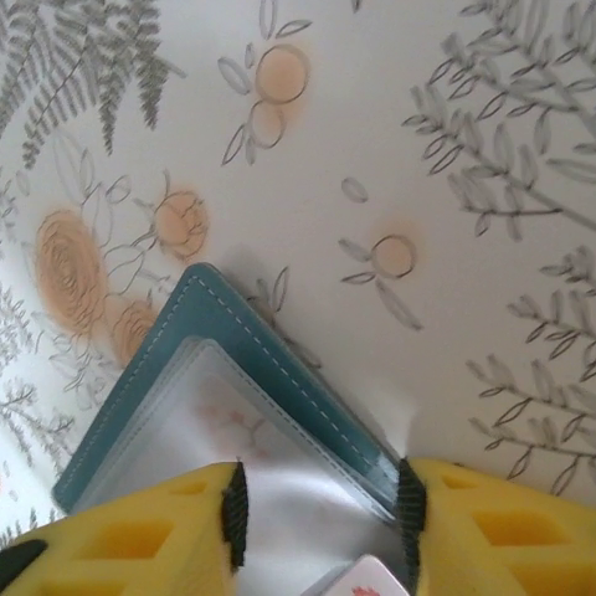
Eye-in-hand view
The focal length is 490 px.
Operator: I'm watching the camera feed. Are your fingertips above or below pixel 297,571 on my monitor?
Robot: The fingertips appear above pixel 297,571 in the picture.
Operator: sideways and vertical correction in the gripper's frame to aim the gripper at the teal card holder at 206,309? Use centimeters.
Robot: Move the gripper 2.7 centimeters to the left and 2.1 centimeters up.
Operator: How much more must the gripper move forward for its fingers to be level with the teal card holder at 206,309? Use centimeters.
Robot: 3.2 centimeters.
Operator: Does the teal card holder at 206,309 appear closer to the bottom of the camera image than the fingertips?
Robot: No.
